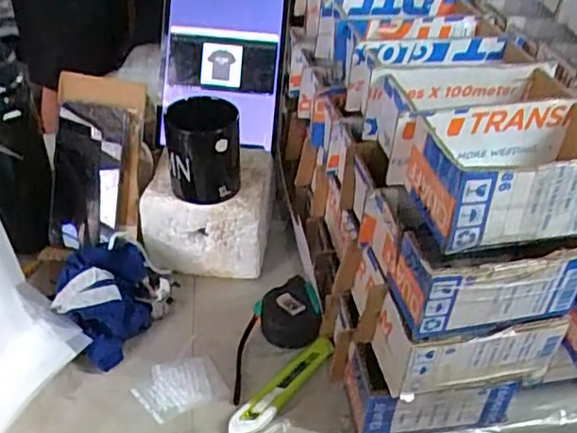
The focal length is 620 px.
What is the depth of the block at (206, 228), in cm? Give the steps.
Opposite edges: (139, 213), (270, 213)
True size ≈ 17.0 cm
Size in the image = 270 − 139 = 131 px
Distance from the camera = focal length × true size / size in the image = 620 × 17.0 / 131 = 80.5 cm
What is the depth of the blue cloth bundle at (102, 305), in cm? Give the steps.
Opposite edges: (105, 242), (105, 371)
True size ≈ 14.5 cm
Size in the image = 371 − 242 = 129 px
Distance from the camera = focal length × true size / size in the image = 620 × 14.5 / 129 = 69.7 cm
